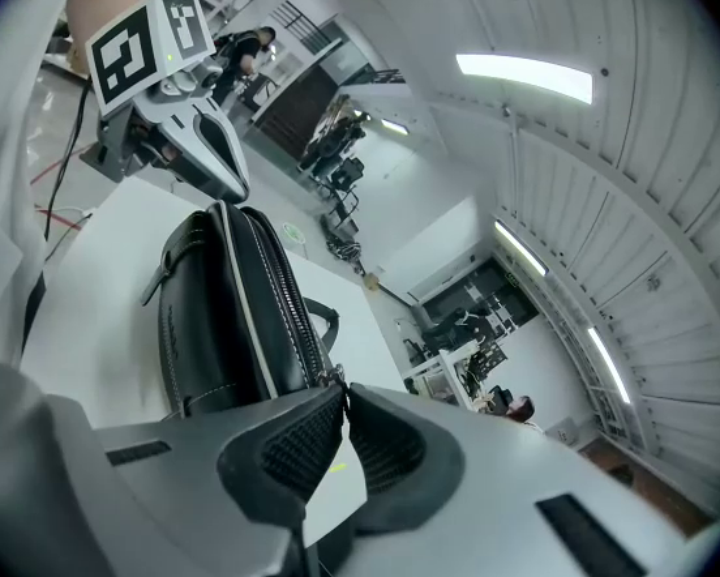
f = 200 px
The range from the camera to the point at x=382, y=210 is 3.7 metres.
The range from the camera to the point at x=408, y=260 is 3.6 metres.
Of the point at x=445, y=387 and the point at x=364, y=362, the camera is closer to the point at x=364, y=362.
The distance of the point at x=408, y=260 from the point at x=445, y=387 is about 2.2 metres.
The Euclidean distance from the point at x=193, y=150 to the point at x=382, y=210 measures 3.9 metres.
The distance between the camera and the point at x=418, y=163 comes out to 3.5 metres.
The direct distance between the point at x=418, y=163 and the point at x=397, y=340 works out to 3.4 metres.
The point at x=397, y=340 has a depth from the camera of 3.1 metres.
